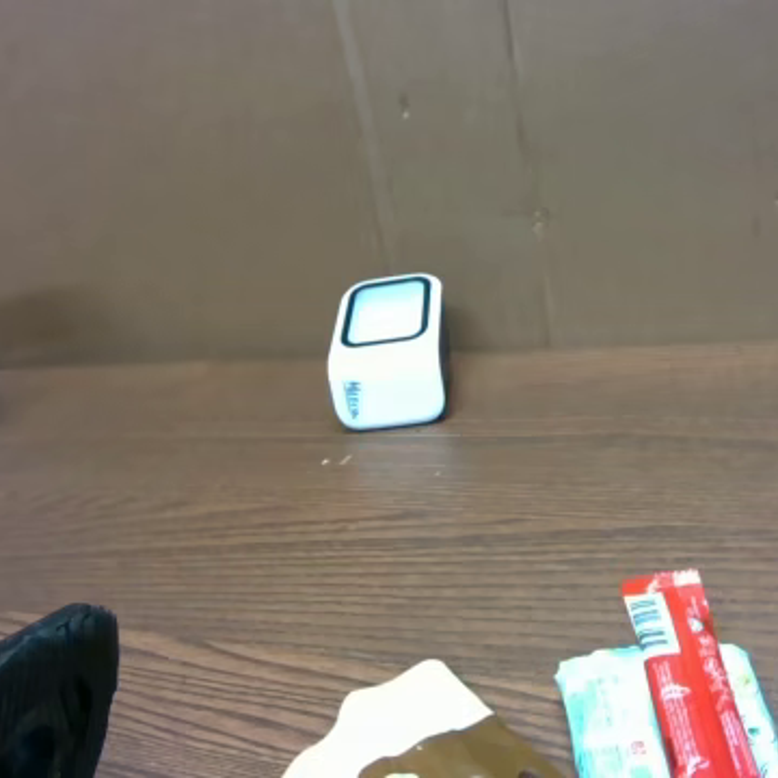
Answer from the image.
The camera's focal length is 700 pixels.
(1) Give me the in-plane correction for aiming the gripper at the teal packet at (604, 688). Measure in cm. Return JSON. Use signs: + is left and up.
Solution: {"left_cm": -5.5, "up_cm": -14.3}
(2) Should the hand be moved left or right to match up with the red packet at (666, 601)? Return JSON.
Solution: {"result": "right"}
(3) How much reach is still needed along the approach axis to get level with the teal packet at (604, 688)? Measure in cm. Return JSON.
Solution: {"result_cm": 12.2}
